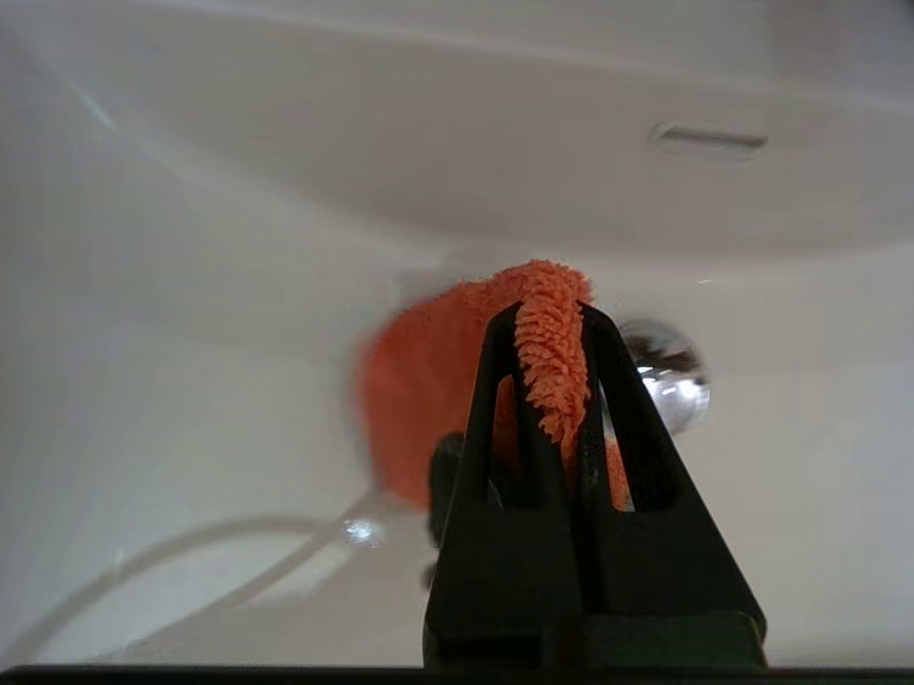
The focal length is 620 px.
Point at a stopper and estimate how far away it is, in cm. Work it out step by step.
Pixel: (671, 376)
Endpoints: (646, 319), (697, 419)
Span in the image = sqrt((697 - 646)**2 + (419 - 319)**2) = 112 px
Real span ~ 6.5 cm
Distance = focal length * real span / span in the image = 620 * 6.5 / 112 = 36.0 cm
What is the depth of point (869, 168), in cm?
34.4
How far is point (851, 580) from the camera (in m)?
0.360
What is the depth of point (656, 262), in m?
0.378
